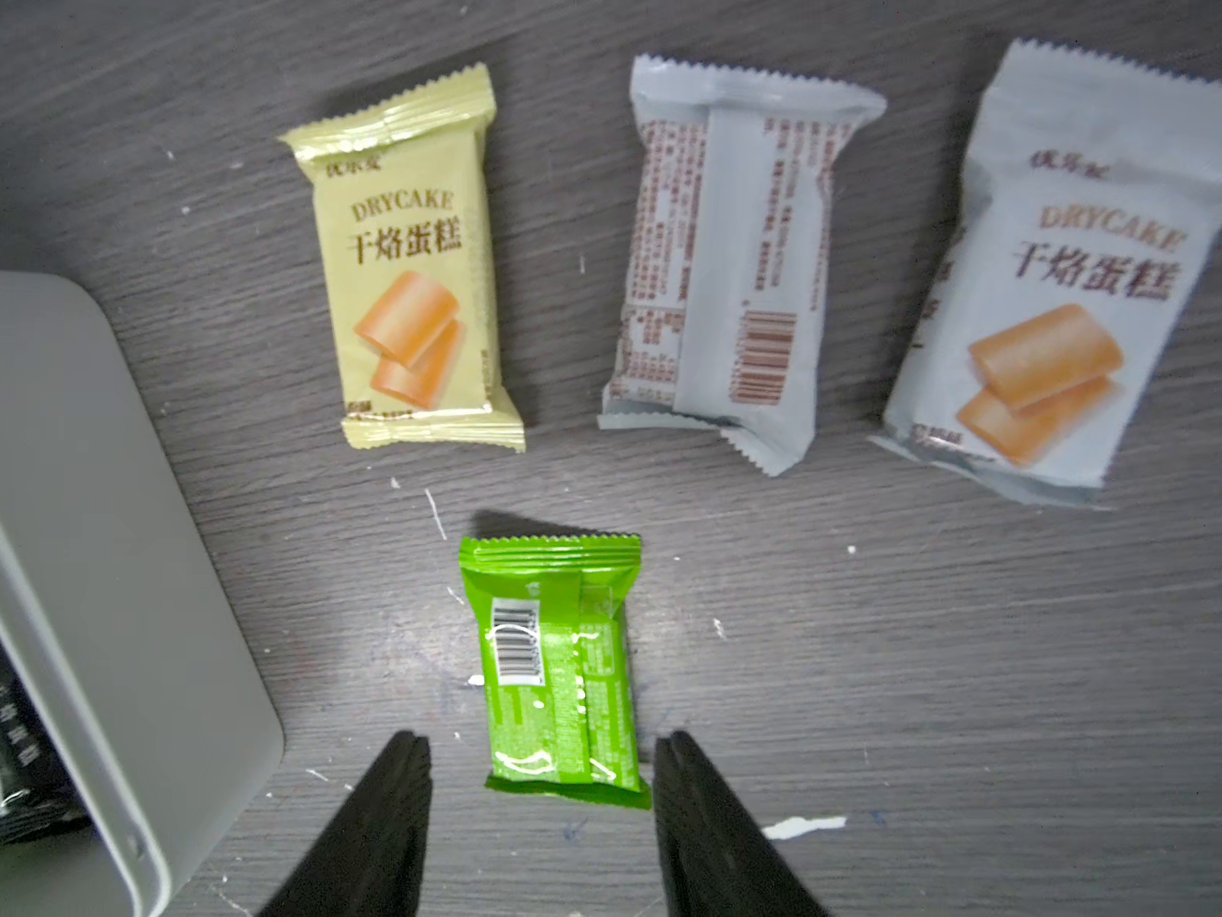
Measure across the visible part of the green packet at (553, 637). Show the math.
Actual size ≈ 7.8 cm
Endpoints: (549, 537), (560, 796)
Size in the image = √((560 - 549)² + (796 - 537)²) = 259 px
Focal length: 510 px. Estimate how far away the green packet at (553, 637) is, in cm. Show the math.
Depth = focal length · actual size / size in the image = 510 · 7.8 / 259 = 15.4 cm
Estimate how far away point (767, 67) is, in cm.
12.3
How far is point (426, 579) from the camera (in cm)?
17.1
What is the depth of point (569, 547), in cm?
15.6
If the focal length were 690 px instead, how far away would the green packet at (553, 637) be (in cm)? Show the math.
Depth = focal length · actual size / size in the image = 690 · 7.8 / 259 = 20.8 cm
